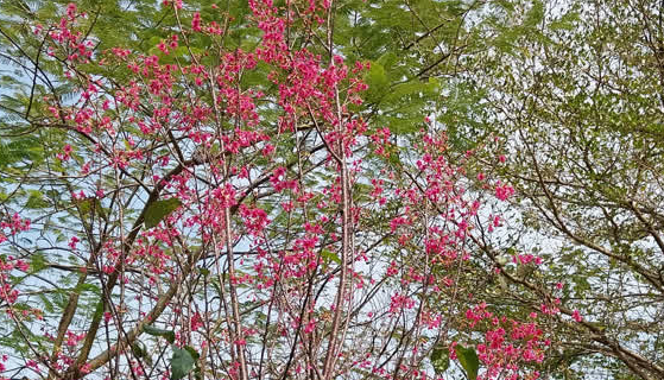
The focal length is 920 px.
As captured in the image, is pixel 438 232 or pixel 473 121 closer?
pixel 438 232

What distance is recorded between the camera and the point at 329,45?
290cm

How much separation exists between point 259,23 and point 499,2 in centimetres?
314

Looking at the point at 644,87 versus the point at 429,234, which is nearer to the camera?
the point at 429,234

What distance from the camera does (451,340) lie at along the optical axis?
3.64 m

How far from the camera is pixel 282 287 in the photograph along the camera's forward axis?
101 inches

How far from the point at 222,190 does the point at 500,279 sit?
16.9 ft

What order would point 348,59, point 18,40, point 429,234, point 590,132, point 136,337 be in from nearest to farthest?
1. point 136,337
2. point 429,234
3. point 348,59
4. point 18,40
5. point 590,132

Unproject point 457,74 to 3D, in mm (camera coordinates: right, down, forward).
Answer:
(1004, -914, 7396)

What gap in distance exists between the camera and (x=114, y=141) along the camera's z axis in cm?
319

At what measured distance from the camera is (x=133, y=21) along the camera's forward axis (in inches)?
238

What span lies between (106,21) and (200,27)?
7.69 ft

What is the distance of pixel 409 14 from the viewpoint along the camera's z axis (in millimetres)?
6011

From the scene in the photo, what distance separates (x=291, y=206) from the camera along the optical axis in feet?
9.83

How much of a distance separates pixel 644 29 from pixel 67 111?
561 centimetres

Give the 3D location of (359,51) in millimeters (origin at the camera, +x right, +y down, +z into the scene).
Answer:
(171, -838, 5721)

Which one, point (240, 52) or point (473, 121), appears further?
point (473, 121)

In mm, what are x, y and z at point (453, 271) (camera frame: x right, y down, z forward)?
(653, 438, 4922)

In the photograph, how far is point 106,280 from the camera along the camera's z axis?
8.65ft

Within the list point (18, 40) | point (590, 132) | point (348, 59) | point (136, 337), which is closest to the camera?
point (136, 337)

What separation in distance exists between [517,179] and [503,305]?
1.10m

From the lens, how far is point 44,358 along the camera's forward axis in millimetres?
2912

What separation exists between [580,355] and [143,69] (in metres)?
6.41
